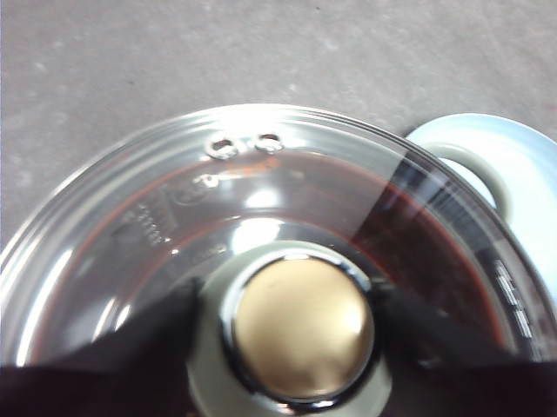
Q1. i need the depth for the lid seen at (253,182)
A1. 22.4 cm.

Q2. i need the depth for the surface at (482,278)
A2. 19.1 cm.

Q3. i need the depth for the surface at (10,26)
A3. 40.9 cm.

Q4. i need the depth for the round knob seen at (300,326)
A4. 11.0 cm.

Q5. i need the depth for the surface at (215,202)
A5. 22.7 cm.

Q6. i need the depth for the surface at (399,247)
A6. 21.8 cm.

